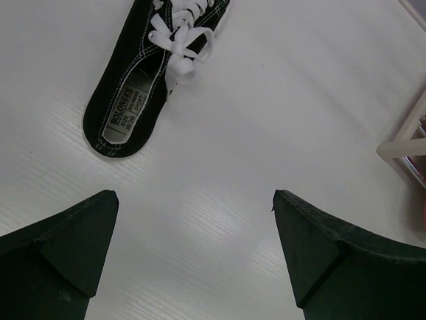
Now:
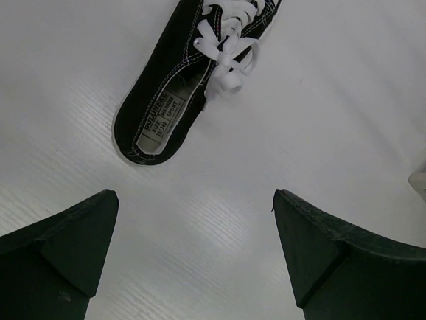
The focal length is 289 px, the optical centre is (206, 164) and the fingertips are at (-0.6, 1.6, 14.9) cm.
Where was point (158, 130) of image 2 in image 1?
[126, 124]
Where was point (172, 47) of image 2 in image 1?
[131, 43]
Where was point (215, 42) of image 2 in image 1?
[168, 33]
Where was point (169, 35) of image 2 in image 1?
[128, 32]
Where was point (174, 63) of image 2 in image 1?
[132, 57]
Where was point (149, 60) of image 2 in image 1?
[111, 58]
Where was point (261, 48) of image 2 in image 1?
[218, 37]
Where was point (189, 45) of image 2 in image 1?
[144, 39]
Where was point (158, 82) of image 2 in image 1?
[119, 77]
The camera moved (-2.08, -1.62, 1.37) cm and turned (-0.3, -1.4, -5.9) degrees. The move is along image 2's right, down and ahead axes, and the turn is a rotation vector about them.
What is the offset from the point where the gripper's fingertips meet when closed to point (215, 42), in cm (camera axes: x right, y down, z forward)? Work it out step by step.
In image 1: (168, 33)
Lens distortion: small
With the camera's turn undone = (168, 33) rotated by (0.3, 1.4, 5.9) degrees = (189, 29)
Shift in x = 189 - 215 = -26 px
Pixels from centre = 189 - 206 = -17 px
Depth = (focal length * move right - pixels from centre * move ahead) / shift = (289 * (-2.08) - (-17) * 1.37) / (-26) = (-601.12 - (-23.29)) / (-26) = -577.83 / (-26) = 22.2 cm
Right of the camera = (x - centre x) * depth / focal length = (215 - 206) * 22.2 / 289 = 0.7 cm
Down from the camera = (y - centre y) * depth / focal length = (42 - 164) * 22.2 / 289 = -9.4 cm
Offset = (right, down, depth) - fingertips = (0.7, -9.4, 22.2) - (-0.6, 1.6, 14.9) = (1.3, -11.0, 7.3) cm
Would the fingertips close on that exact spot? no
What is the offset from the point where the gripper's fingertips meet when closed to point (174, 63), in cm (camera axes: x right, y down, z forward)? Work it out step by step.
In image 1: (132, 57)
Lens distortion: small
With the camera's turn undone = (132, 57) rotated by (0.3, 1.4, 5.9) degrees = (151, 49)
Shift in x = 151 - 174 = -23 px
Pixels from centre = 151 - 206 = -55 px
Depth = (focal length * move right - pixels from centre * move ahead) / shift = (289 * (-2.08) - (-55) * 1.37) / (-23) = (-601.12 - (-75.35)) / (-23) = -525.77 / (-23) = 22.9 cm
Right of the camera = (x - centre x) * depth / focal length = (174 - 206) * 22.9 / 289 = -2.5 cm
Down from the camera = (y - centre y) * depth / focal length = (63 - 164) * 22.9 / 289 = -8.0 cm
Offset = (right, down, depth) - fingertips = (-2.5, -8.0, 22.9) - (-0.6, 1.6, 14.9) = (-1.9, -9.6, 8.0) cm
Would the fingertips close on that exact spot? no
